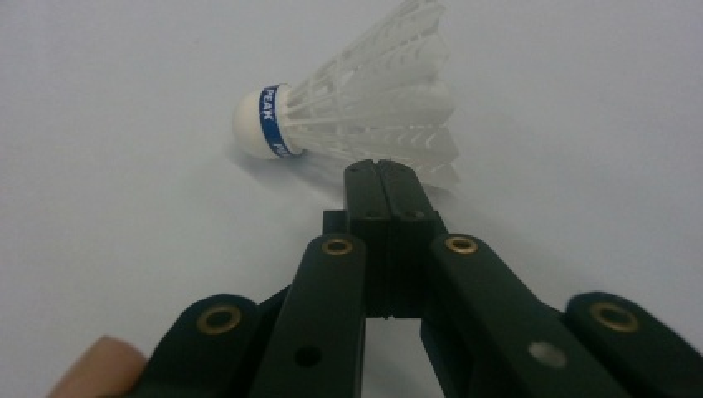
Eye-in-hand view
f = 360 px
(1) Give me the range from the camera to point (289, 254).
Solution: 5.0 in, roughly.
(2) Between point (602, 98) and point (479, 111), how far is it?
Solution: Approximately 2.2 in.
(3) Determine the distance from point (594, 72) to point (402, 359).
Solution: About 6.1 in, straight-line.
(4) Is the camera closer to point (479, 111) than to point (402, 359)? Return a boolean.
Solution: False
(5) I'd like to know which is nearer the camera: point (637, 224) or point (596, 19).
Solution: Point (637, 224) sits closer.
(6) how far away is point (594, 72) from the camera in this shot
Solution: The depth is 6.5 in.
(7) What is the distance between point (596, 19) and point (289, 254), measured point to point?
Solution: About 7.6 in, straight-line.
